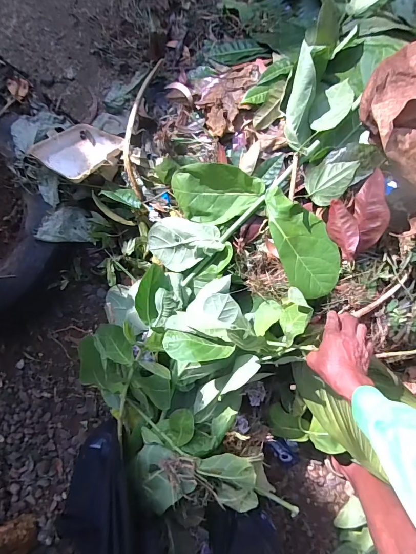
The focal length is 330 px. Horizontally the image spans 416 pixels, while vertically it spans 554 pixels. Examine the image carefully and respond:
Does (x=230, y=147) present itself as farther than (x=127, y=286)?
No

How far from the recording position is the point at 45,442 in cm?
97.1

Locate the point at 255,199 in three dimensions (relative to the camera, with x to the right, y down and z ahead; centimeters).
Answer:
(9.3, -15.1, 64.0)

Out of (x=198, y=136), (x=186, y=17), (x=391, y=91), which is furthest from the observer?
(x=186, y=17)

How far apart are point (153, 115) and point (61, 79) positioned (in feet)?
1.10

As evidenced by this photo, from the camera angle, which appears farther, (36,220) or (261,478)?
(36,220)

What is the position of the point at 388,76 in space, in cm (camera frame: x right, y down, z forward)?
(27.1, -30.2, 49.5)

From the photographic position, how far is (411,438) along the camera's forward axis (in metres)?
0.37

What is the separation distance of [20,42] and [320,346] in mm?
1100

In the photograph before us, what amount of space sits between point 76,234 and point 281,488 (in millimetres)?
839

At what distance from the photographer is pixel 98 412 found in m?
0.92

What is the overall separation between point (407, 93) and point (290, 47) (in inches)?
11.33

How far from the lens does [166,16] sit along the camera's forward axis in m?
0.83

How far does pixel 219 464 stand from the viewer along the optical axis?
58.0 cm

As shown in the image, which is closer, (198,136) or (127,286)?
(198,136)

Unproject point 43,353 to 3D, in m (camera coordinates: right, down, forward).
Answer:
(-0.471, 0.218, 0.940)

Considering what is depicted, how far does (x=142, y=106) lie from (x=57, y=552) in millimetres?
1280

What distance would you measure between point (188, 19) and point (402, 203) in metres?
0.69

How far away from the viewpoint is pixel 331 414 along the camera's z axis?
0.65 meters

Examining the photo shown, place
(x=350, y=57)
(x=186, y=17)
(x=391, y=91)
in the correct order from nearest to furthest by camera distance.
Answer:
(x=391, y=91) → (x=350, y=57) → (x=186, y=17)

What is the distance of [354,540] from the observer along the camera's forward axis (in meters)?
0.79

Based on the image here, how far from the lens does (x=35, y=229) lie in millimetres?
812

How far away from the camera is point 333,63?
0.60 meters
